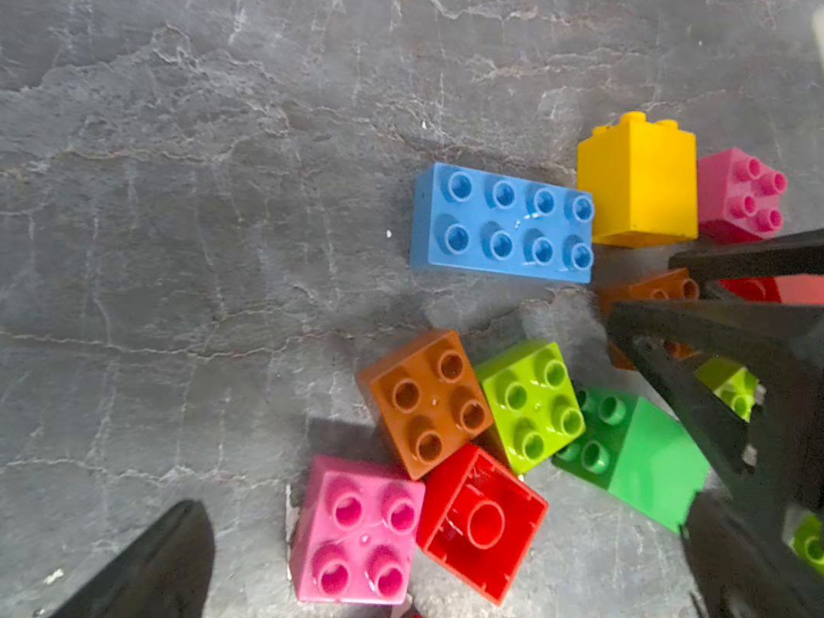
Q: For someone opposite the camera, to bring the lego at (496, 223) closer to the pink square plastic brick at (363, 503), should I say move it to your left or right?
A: right
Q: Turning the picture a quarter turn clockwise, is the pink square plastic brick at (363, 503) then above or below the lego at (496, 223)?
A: above
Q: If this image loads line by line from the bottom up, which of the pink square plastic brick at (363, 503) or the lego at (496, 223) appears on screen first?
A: the pink square plastic brick
